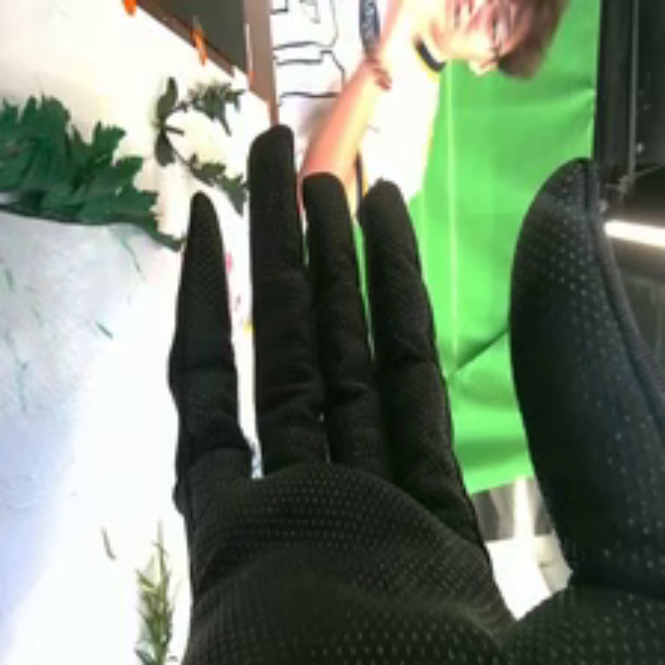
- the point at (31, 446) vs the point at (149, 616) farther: The point at (149, 616)
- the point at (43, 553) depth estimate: 0.122 meters
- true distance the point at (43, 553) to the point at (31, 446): 0.023 meters
